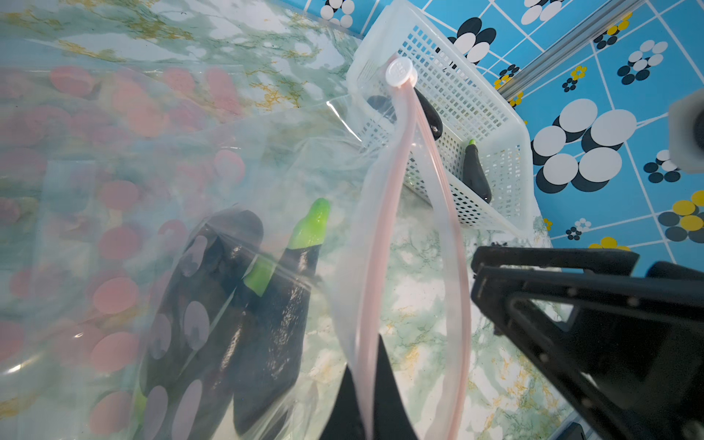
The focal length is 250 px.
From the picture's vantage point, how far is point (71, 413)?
7.15 inches

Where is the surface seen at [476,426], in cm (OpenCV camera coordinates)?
(15.9, 29.3, 35.0)

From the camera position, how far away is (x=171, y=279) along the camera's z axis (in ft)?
0.745

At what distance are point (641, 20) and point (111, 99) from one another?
976mm

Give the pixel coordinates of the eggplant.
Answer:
(274, 312)

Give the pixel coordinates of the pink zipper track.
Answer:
(384, 228)

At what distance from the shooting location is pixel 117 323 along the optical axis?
20.6 cm

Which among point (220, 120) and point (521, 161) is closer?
point (220, 120)

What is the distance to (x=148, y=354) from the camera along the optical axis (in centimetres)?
20.4

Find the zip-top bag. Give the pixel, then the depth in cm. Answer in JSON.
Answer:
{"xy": [114, 191], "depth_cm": 23.2}

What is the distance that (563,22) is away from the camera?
0.591 meters

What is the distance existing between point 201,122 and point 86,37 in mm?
128

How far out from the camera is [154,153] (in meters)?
0.257

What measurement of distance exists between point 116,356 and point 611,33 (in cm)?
102.1

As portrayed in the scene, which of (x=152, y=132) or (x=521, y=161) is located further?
(x=521, y=161)

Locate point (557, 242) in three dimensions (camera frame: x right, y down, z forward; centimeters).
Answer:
(53.6, 9.3, 68.0)

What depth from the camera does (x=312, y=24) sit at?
1.424 feet

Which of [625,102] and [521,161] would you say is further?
[625,102]

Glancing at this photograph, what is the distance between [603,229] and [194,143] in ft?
2.801

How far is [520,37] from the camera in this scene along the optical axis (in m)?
0.605
